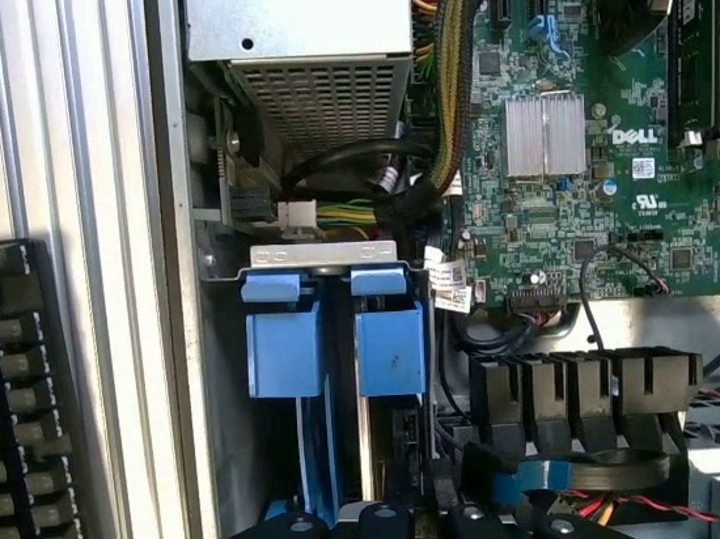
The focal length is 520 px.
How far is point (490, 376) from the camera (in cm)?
22.6
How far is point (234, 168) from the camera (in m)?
0.18
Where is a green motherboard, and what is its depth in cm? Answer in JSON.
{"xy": [707, 213], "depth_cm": 29.9}
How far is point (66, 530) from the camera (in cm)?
29.5
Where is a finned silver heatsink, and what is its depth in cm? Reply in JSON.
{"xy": [543, 127], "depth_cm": 28.3}
